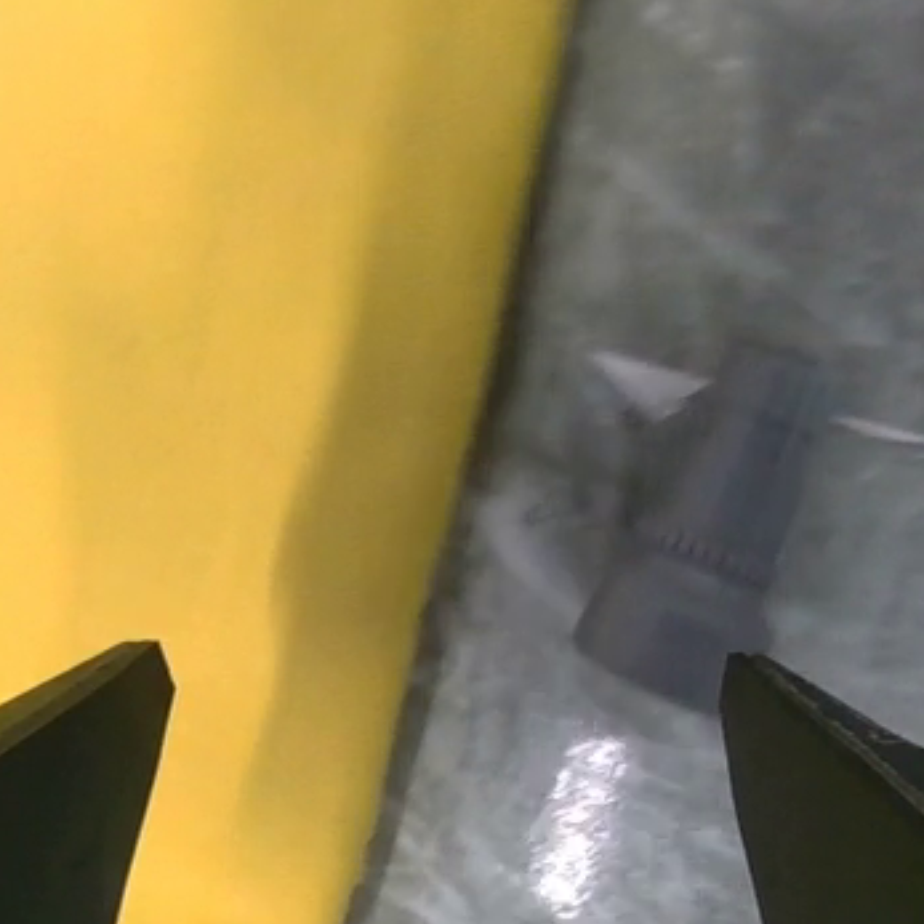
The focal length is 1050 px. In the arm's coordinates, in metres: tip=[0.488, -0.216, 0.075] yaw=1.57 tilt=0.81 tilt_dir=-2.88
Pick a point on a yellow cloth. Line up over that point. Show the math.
Yellow cloth: at (35, 304)
Spot straight below the gripper: (536, 610)
Error right in the image: about -0.084 m
Error up in the image: about 0.057 m
Image right, in the arm's axes = (cos(yaw), sin(yaw)) = (cos(1.57), sin(1.57)) = (0.001, 1.000)
Image up, in the arm's axes = (-sin(yaw), cos(yaw)) = (-1.000, 0.001)
Move = error right * image right + error up * image up = -0.084 * (0.001, 1.000) + 0.057 * (-1.000, 0.001) = (-0.057, -0.084) m
New position = tip + move = (0.488, -0.216) + (-0.057, -0.084) = (0.431, -0.300) m
Length of the move = sqrt((-0.057)^2 + (-0.084)^2) = 0.102 m
Already lined up (within 0.02 m)? 0.102 >= 0.02, so no
